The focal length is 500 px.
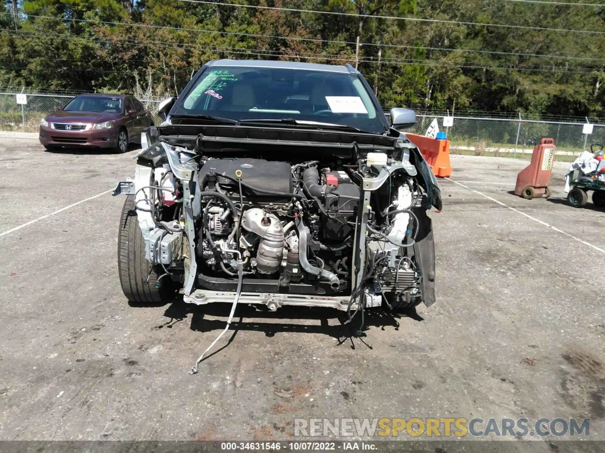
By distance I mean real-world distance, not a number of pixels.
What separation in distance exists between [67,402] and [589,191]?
1188cm

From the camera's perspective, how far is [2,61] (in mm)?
37438

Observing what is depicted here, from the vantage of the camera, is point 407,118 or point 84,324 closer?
point 84,324

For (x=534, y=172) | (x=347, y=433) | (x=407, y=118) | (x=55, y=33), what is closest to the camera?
(x=347, y=433)

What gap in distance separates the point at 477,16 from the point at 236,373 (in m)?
43.3

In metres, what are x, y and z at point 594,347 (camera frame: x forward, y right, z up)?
(3.91, 2.26, -0.94)

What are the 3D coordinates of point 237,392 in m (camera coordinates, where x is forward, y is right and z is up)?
(3.07, -0.40, -1.01)

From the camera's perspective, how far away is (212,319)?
13.1 feet

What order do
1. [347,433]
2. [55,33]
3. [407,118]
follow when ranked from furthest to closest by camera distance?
[55,33] > [407,118] > [347,433]

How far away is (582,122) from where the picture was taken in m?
38.1

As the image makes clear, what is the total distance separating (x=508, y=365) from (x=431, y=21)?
37.1 metres

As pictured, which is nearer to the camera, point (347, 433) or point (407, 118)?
point (347, 433)

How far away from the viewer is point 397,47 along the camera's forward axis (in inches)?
1432

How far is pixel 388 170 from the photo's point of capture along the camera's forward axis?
3441 millimetres

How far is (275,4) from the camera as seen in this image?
3738cm

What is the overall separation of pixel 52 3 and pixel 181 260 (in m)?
41.9

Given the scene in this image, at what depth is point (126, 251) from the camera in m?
3.92

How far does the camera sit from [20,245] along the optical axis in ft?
18.7

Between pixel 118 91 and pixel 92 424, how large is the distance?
3661cm

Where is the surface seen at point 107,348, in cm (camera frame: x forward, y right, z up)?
(353, -136, -85)

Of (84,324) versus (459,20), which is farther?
(459,20)

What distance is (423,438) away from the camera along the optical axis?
277cm

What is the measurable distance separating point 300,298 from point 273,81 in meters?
2.46
